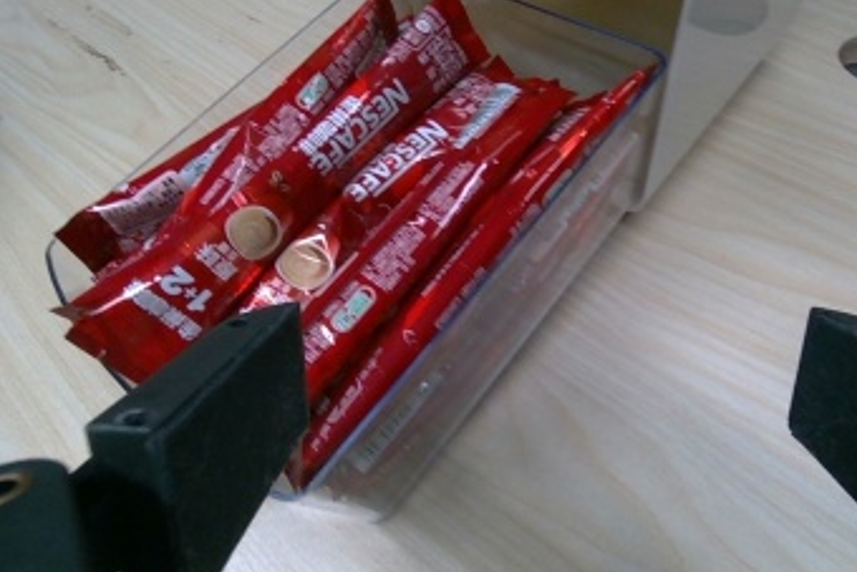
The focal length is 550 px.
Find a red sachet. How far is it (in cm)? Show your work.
Location: (515, 205)
Edges: (294, 464), (616, 86)
Size in pixels = √((616 − 294)² + (464 − 86)²) = 497 px
True size ≈ 13.3 cm
Depth = focal length × true size / size in pixels = 550 × 13.3 / 497 = 14.7 cm
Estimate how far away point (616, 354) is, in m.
0.200
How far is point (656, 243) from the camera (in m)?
0.227
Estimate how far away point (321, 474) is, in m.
0.122
